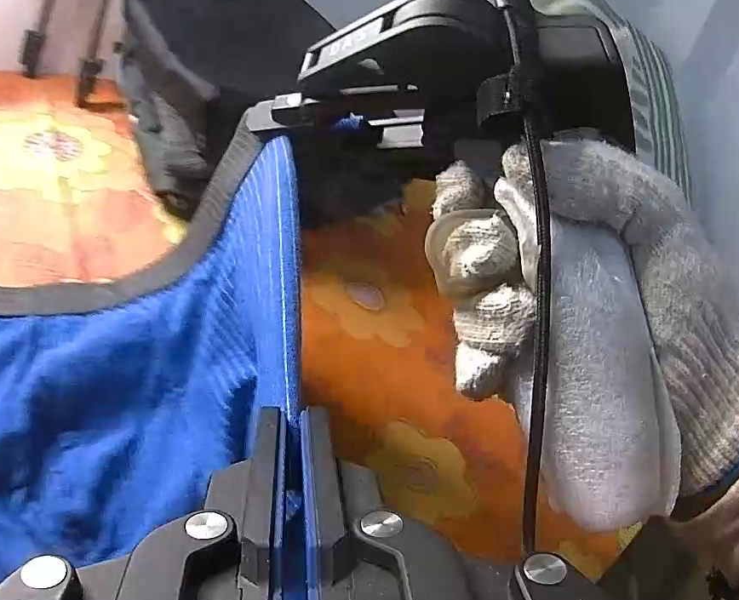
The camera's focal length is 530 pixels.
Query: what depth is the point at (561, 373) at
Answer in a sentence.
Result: It's 5.7 inches away.
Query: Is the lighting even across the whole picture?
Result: No, the upper left is much brighter
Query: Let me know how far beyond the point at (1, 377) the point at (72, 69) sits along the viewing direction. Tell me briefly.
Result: 11.0 inches farther.
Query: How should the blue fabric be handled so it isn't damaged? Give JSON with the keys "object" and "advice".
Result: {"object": "blue fabric", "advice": "Grip it firmly enough that it doesn't slip, move it slowly, and avoid pulling hard on it while it is held at more than one point."}
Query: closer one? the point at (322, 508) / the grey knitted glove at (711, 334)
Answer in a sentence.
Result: The nearer one is the point at (322, 508).
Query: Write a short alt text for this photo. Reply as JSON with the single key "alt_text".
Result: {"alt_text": "Black gripper jaws hold up blue fabric with a dark edge, beside a gloved hand above a floral cloth."}
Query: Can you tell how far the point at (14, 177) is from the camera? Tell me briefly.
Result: Somewhere near 12.2 inches.
